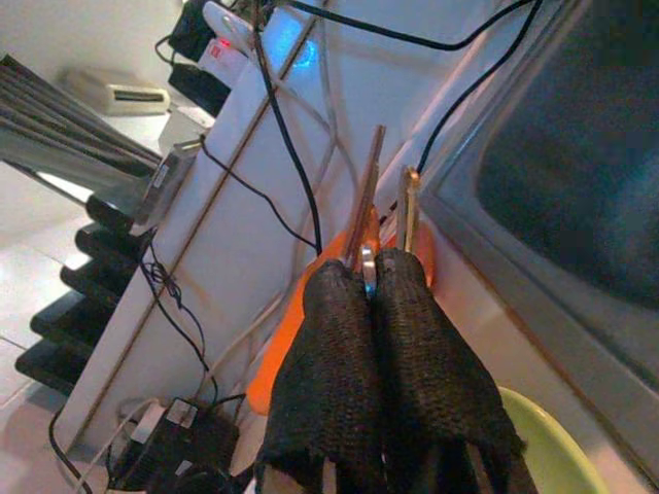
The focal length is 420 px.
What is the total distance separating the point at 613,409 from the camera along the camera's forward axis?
147 mm

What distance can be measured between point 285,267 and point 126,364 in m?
0.299

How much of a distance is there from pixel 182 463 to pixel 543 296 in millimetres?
510

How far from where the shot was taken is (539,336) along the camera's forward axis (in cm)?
19.8

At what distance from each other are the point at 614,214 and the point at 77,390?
0.743m

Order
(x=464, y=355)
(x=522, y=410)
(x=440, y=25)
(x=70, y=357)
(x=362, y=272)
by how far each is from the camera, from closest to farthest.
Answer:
(x=464, y=355), (x=362, y=272), (x=522, y=410), (x=440, y=25), (x=70, y=357)

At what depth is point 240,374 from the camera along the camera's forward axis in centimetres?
61.0

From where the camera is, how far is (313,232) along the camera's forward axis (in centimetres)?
51.3

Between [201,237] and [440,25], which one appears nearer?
[440,25]

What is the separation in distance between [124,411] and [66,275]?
22.9 centimetres

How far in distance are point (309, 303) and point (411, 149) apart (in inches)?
17.57

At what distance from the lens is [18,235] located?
3.315ft

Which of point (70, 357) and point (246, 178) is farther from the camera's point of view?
point (70, 357)

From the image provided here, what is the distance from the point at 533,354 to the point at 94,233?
1.982 feet

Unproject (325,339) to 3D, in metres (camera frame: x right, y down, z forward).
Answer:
(-0.001, 0.014, 0.067)

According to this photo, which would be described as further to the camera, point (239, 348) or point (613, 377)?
point (239, 348)

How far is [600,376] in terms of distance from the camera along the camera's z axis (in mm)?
158

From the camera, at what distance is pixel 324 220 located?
520 millimetres

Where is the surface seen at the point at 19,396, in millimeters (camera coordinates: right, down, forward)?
(-509, 239, 675)

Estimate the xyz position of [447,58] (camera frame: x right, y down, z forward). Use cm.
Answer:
(12.7, -21.2, 45.8)

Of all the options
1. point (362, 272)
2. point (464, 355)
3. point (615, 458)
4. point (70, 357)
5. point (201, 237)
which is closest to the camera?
point (464, 355)

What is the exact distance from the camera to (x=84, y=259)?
64.4 centimetres

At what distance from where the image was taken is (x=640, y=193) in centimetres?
39.2
